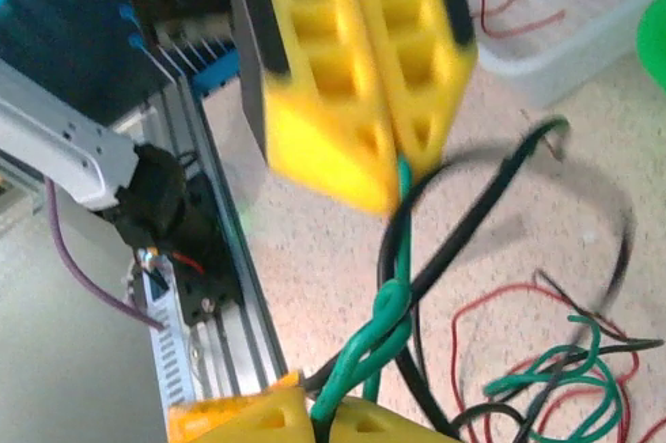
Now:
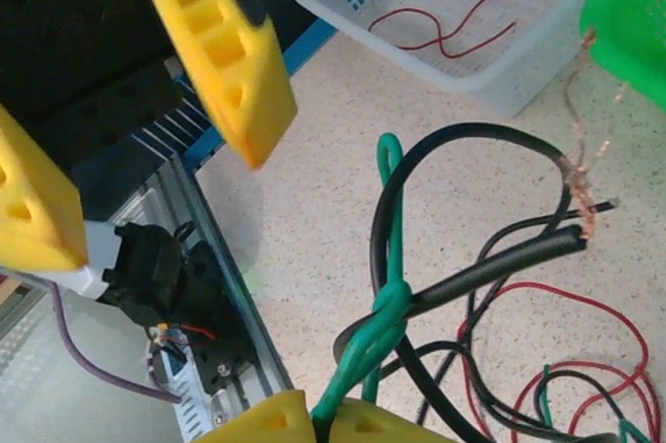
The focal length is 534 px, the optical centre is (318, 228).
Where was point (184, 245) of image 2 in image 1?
[184, 173]
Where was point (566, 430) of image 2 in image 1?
[539, 420]
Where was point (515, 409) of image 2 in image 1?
[493, 394]
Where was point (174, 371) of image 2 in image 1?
[154, 297]
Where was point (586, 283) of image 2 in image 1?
[584, 285]
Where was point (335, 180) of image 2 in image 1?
hidden
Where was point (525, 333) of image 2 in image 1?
[516, 322]
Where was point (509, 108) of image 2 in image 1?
[541, 99]
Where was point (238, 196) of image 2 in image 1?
[245, 133]
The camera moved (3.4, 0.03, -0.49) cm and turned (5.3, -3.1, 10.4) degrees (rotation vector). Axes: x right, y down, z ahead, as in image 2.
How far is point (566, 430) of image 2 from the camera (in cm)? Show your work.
Match in image 1: (539, 420)
Lens distortion: small
Without the rotation = (539, 420) rotated by (-5.3, 3.1, -10.4) degrees = (620, 434)
Disparity in x = 620 - 566 = 54 px
Pixels from centre = 620 - 318 = 302 px
Depth = (focal length * move right - pixels from centre * move ahead) / disparity = (534 * 3.4 - 302 * (-0.49)) / 54 = (1815.6 - (-147.98)) / 54 = 1963.58 / 54 = 36.4 cm
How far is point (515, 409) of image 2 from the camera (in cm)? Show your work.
Match in image 1: (493, 394)
Lens distortion: small
Without the rotation = (493, 394) rotated by (-5.3, 3.1, -10.4) degrees = (565, 414)
Disparity in x = 565 - 515 = 50 px
Pixels from centre = 565 - 318 = 247 px
Depth = (focal length * move right - pixels from centre * move ahead) / disparity = (534 * 3.4 - 247 * (-0.49)) / 50 = (1815.6 - (-121.03)) / 50 = 1936.63 / 50 = 38.7 cm
